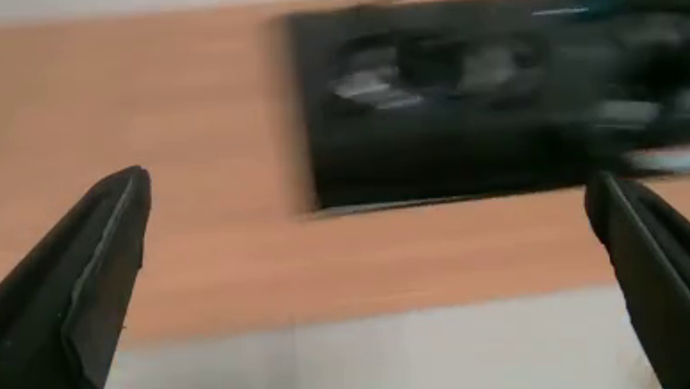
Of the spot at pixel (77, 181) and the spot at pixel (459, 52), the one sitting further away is the spot at pixel (459, 52).
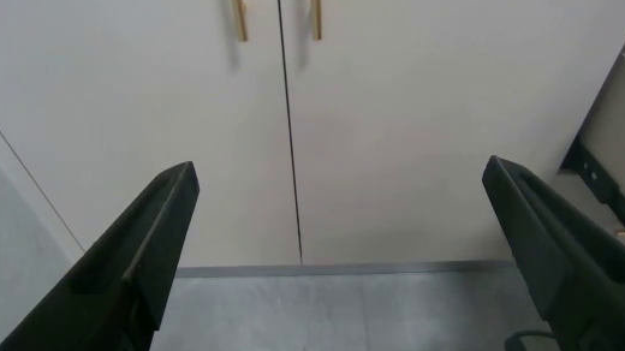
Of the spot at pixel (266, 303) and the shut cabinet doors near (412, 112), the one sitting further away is the spot at pixel (266, 303).
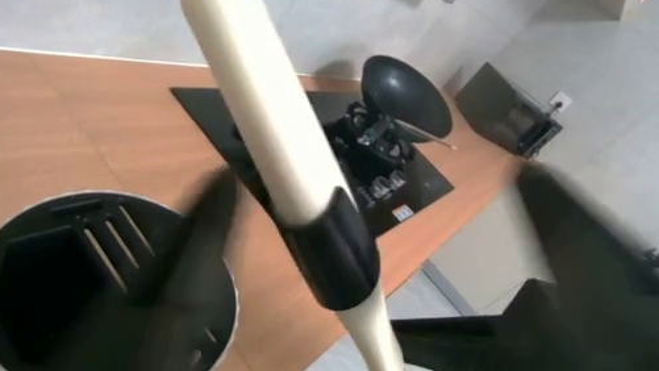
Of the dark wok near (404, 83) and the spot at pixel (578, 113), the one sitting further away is the spot at pixel (578, 113).
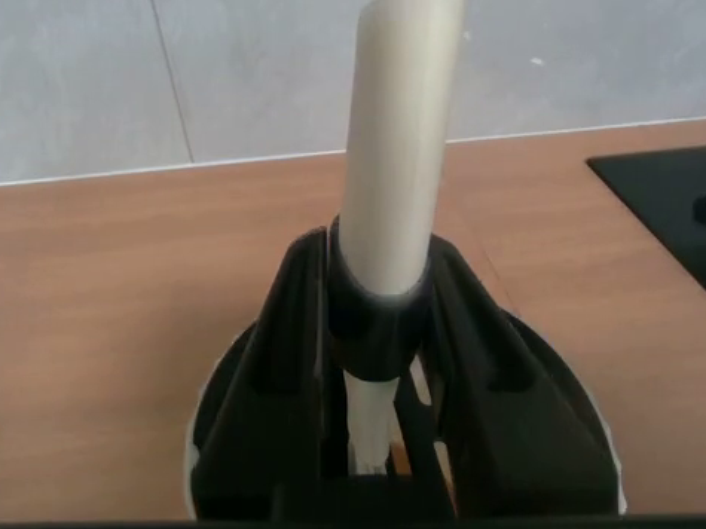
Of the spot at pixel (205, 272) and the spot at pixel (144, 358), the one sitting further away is the spot at pixel (205, 272).
